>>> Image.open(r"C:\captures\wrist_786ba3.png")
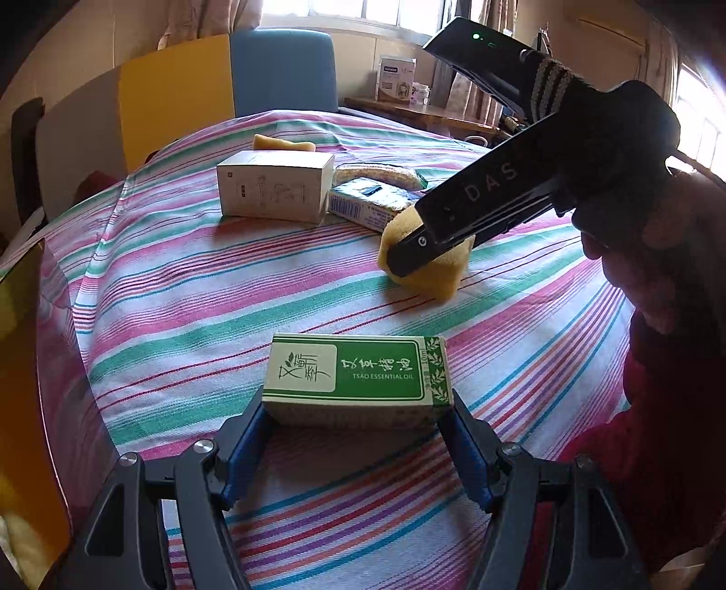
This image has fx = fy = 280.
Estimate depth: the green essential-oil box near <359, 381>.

Approx. 97 millimeters

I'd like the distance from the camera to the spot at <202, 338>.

Approx. 137 millimeters

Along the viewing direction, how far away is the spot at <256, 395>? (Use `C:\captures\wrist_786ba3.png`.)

Approx. 103 millimeters

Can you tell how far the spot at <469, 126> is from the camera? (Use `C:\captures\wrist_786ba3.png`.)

Approx. 851 millimeters

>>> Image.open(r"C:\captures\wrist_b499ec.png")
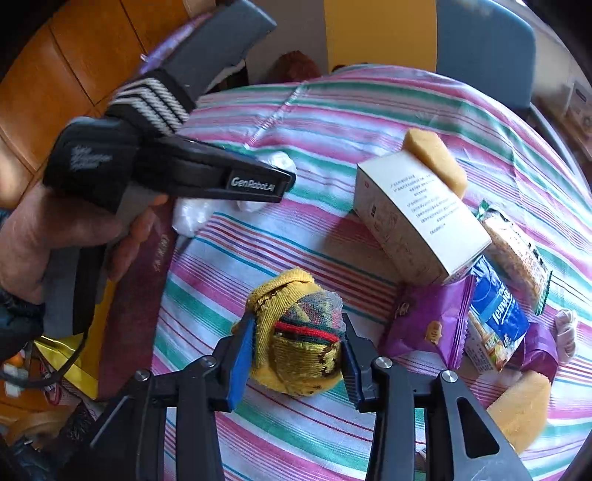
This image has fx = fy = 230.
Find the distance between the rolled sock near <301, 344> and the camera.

Approx. 86 millimeters

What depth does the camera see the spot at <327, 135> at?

Approx. 240 millimeters

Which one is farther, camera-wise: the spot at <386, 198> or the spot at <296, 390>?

The spot at <386, 198>

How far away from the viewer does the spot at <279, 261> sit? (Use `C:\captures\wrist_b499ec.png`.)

Approx. 176 millimeters

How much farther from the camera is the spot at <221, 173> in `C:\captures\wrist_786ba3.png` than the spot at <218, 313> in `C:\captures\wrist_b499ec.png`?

35 millimeters

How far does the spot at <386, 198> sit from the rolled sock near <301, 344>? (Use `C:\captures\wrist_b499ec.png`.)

Approx. 103 millimeters

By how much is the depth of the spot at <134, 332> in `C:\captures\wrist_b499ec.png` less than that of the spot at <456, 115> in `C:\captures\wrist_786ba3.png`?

885 millimeters

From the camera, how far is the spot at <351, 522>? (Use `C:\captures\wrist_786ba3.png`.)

Approx. 85 millimeters

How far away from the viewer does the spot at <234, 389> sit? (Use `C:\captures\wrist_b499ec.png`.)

Approx. 68 millimeters

